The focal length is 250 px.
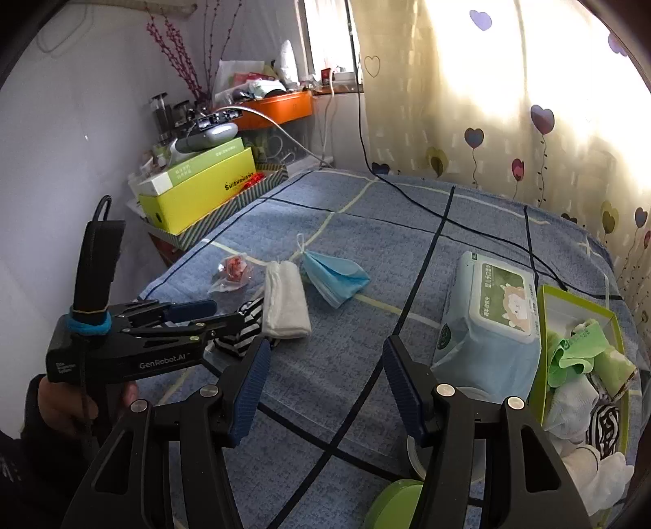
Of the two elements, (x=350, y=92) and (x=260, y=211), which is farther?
(x=350, y=92)

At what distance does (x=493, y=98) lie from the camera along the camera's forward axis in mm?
317

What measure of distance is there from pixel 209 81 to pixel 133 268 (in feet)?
2.86

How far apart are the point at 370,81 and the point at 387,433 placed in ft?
1.93

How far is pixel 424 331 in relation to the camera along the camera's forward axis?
0.786 ft

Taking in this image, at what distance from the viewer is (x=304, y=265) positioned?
0.31 metres

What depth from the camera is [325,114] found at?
0.62 metres

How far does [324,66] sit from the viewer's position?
1.769 feet

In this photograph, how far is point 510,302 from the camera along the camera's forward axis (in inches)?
6.68

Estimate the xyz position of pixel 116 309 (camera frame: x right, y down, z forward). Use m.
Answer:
(-0.198, 0.031, 0.174)

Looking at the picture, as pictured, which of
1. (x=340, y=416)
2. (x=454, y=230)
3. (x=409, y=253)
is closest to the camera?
(x=340, y=416)

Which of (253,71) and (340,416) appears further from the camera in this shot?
(253,71)

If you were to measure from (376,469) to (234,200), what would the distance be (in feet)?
1.64

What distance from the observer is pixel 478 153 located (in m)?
0.41

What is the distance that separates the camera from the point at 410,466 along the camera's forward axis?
148mm

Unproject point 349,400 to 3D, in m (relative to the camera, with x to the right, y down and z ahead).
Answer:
(0.021, 0.108, 0.199)

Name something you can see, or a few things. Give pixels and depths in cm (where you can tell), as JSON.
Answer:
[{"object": "green box", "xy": [545, 324]}, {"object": "green lid", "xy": [395, 505]}, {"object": "striped cloth", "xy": [248, 322], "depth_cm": 24.0}]

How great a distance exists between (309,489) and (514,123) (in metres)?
0.65
